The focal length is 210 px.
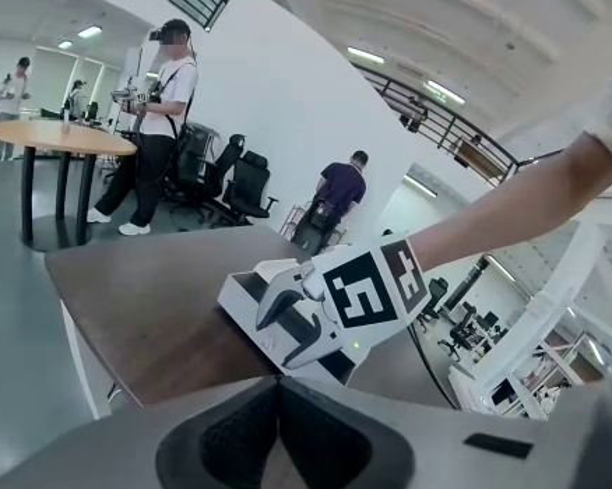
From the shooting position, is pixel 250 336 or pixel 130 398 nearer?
pixel 130 398

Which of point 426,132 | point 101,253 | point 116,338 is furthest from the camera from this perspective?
point 426,132

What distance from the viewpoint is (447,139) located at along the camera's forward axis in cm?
348.1

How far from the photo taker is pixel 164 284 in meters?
0.280

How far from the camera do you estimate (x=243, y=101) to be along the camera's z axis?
8.259 feet

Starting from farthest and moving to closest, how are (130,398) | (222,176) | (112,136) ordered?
1. (222,176)
2. (112,136)
3. (130,398)

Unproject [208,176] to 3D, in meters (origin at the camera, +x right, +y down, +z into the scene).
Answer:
(-1.143, -0.852, 2.361)

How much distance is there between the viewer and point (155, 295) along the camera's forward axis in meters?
0.253

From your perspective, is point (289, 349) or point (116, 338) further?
point (289, 349)

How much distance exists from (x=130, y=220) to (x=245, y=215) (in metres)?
1.345

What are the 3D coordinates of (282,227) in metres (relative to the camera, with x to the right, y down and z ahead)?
(-0.285, -0.223, 2.652)

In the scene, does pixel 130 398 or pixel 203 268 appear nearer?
pixel 130 398

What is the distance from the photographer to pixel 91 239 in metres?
1.087

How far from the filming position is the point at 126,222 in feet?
4.892

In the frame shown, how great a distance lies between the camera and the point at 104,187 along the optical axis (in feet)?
5.689

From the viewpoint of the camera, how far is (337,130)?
2.479 m

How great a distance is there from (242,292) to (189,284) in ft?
0.342

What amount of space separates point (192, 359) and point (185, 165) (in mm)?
2685

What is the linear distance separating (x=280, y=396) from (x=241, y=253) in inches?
17.83

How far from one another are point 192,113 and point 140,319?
11.328ft

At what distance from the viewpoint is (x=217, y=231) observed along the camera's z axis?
54.5cm

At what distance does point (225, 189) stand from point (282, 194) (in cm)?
72.8

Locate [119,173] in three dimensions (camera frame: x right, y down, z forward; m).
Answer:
(-1.433, -0.622, 1.270)
